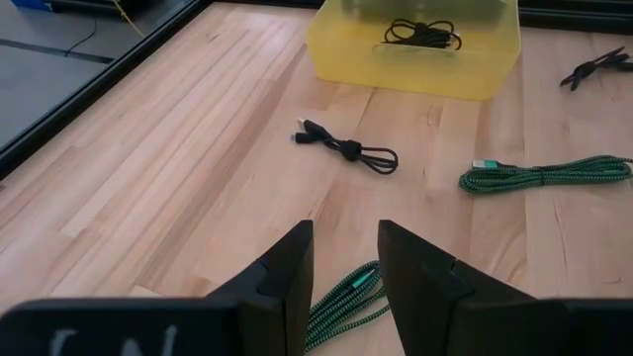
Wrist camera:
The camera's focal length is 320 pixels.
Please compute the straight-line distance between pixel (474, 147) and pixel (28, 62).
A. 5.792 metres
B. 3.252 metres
B. 3.252 metres
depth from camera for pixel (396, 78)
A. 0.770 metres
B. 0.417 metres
B. 0.417 metres
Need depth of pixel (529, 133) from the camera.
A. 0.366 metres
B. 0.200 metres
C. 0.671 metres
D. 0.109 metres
A. 0.366 metres
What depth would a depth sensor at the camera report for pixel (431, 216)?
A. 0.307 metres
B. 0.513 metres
A. 0.307 metres
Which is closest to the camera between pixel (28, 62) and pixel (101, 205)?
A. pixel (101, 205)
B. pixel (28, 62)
A. pixel (101, 205)
